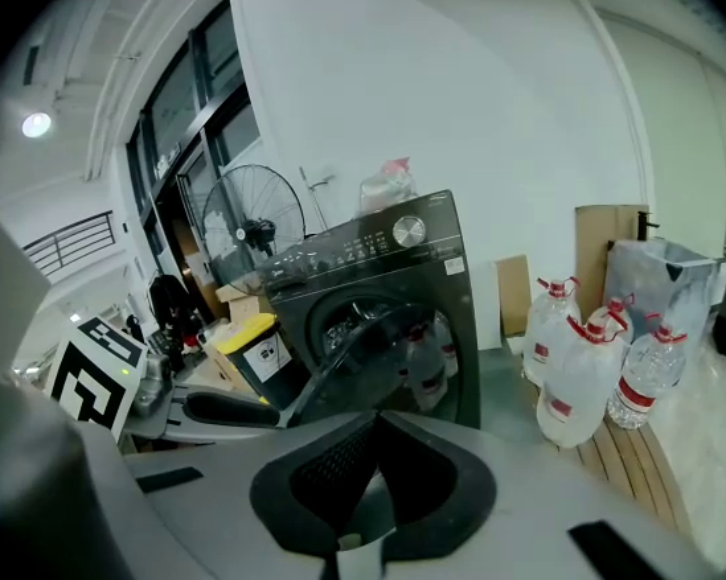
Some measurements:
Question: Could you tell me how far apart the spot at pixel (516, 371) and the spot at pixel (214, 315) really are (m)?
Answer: 3.62m

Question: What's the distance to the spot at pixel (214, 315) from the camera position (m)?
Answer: 2.70m

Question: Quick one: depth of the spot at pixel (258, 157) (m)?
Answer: 1.62m

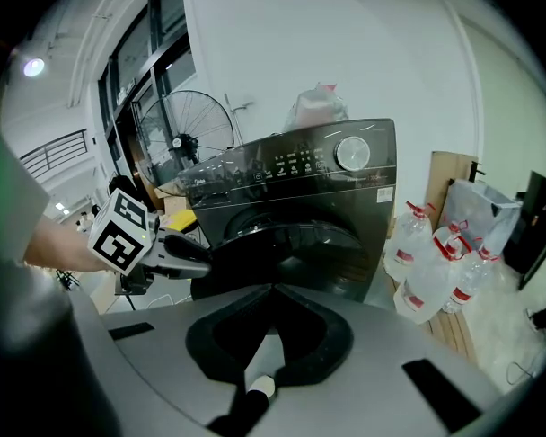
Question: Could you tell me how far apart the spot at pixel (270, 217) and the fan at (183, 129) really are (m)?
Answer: 1.61m

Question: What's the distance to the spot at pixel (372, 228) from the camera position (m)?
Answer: 0.29m

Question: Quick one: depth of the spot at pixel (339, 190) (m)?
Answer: 0.27m

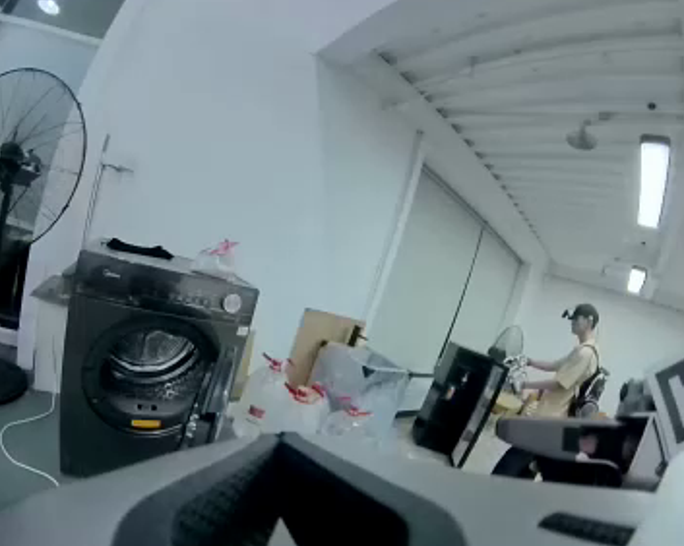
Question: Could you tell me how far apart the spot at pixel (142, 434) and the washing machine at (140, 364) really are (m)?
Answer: 0.45m

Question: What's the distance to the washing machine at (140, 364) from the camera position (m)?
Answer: 1.13m

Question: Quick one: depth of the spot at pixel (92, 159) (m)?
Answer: 1.05m

